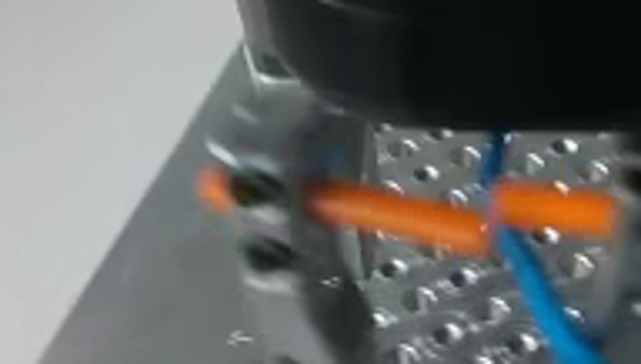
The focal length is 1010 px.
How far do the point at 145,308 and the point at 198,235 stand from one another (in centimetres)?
2.9

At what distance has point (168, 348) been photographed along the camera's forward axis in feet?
0.901

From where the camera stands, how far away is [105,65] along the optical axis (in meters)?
1.593

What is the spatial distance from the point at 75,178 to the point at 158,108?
0.161 m

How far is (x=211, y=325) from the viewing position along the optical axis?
0.913 ft

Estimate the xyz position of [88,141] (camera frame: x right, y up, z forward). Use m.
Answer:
(-0.316, 0.055, 1.472)

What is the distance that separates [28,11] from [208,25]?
0.300 m

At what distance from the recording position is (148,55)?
159.3 centimetres

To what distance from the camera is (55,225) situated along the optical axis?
4.482 feet

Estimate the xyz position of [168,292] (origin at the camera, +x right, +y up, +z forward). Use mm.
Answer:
(-41, -30, 290)

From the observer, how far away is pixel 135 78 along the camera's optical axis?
5.113 feet

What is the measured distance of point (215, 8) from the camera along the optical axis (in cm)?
166.1

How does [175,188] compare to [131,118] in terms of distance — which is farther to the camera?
[131,118]

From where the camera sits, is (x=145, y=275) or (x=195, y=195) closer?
(x=145, y=275)

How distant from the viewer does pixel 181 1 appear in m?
1.681

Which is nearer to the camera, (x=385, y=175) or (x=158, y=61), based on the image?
(x=385, y=175)

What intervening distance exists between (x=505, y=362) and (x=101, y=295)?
11.3 centimetres

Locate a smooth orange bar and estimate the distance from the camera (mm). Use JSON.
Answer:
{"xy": [402, 215], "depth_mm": 72}
